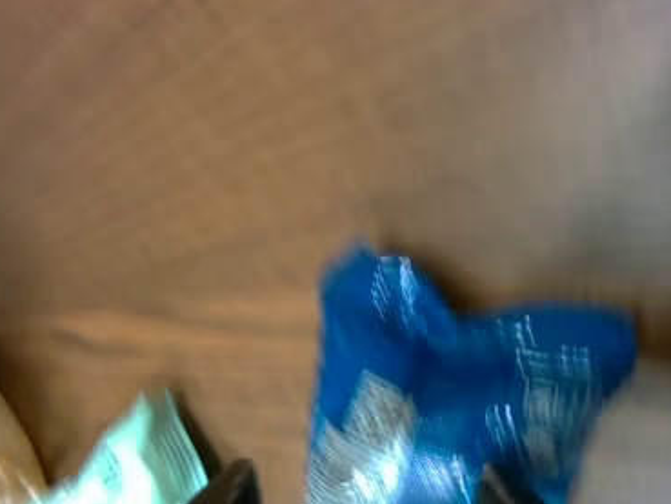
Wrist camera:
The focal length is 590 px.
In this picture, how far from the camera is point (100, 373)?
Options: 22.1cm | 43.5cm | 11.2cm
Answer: 22.1cm
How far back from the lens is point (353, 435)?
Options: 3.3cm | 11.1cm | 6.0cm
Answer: 11.1cm
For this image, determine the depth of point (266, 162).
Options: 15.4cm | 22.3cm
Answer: 15.4cm
